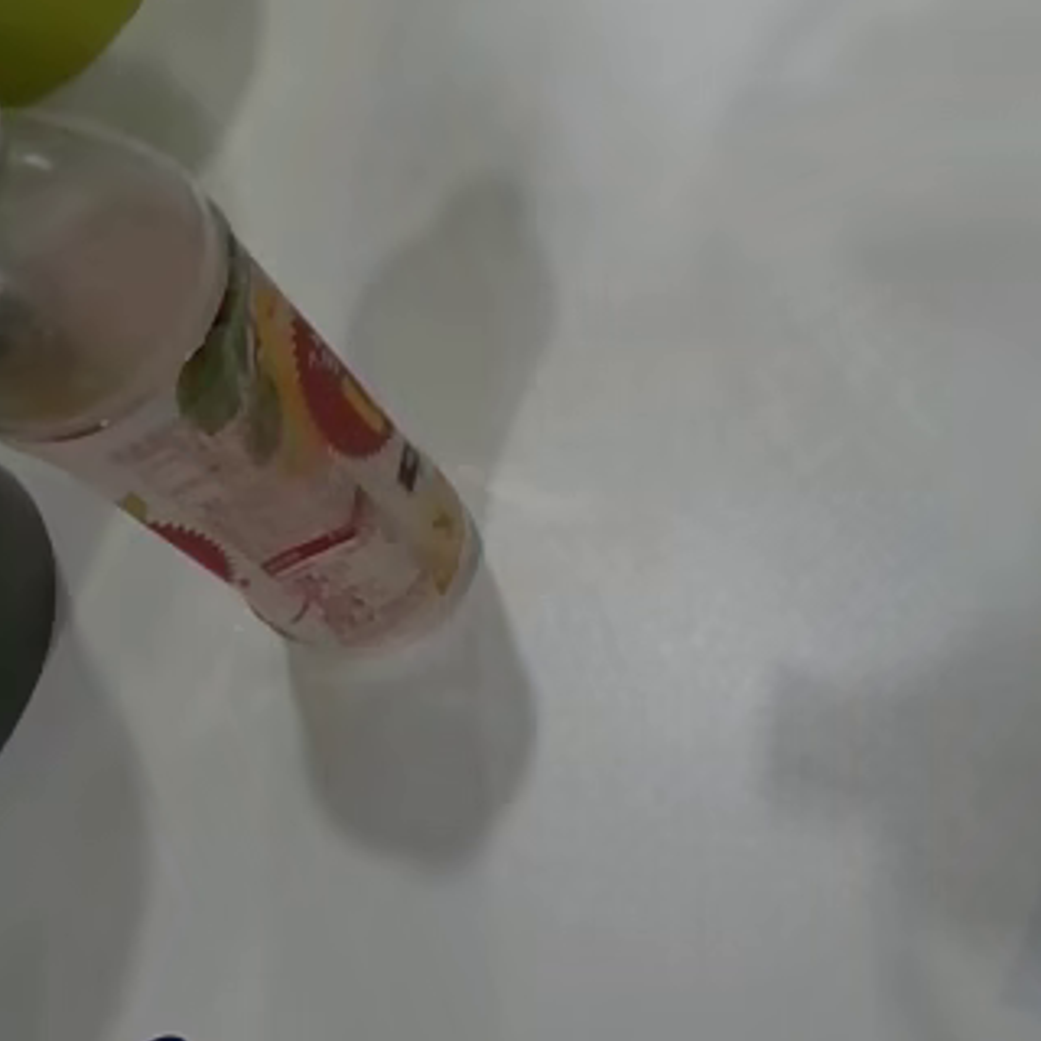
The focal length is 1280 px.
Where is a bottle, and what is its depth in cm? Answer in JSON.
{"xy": [92, 304], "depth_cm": 24.0}
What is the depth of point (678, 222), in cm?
40.8
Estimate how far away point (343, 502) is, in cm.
31.8
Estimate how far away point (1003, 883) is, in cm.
32.8
